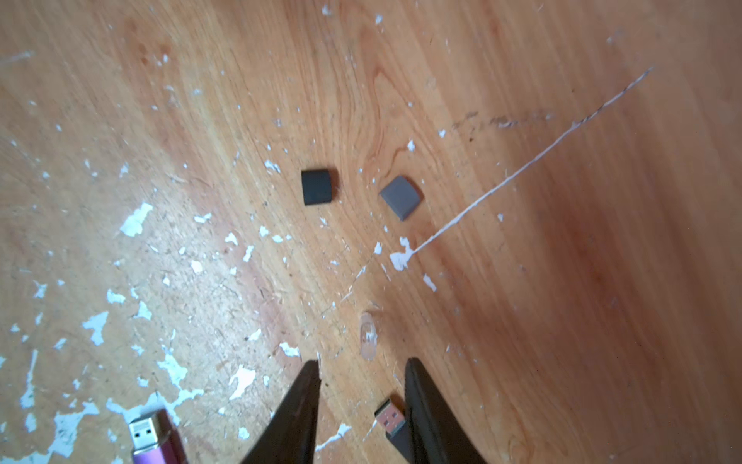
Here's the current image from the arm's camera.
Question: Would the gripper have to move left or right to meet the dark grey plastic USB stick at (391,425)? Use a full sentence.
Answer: Measured against the claw, the dark grey plastic USB stick at (391,425) lies right.

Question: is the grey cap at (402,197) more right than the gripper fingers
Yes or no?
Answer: yes

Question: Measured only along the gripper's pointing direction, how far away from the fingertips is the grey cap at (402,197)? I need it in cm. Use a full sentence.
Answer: Looking down the gripper's axis, the fingertips are behind the grey cap at (402,197) by 6.9 cm.

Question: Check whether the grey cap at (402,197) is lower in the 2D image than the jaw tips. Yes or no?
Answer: No.

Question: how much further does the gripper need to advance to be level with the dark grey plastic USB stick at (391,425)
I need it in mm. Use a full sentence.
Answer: For the fingertips to be even with the dark grey plastic USB stick at (391,425), the arm must advance 20 mm.

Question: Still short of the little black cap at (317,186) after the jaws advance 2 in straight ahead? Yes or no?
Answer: yes

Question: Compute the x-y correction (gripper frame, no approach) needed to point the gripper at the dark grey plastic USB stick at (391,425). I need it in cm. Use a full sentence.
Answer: In the gripper frame, pointing the fingers straight at the dark grey plastic USB stick at (391,425) calls for a shift of 1.5 cm right and 6.8 cm down.

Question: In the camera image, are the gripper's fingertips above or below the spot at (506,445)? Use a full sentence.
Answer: The gripper's fingertips appear above the spot at (506,445) in the camera image.

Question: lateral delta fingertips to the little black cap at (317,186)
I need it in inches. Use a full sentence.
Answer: The lateral shift required before the jaws line up with the little black cap at (317,186) is 1.0 in left.

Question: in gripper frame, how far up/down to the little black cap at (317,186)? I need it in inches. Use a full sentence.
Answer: The up/down move of the end effector in its own frame that lines it up with the little black cap at (317,186) is 1.8 in up.

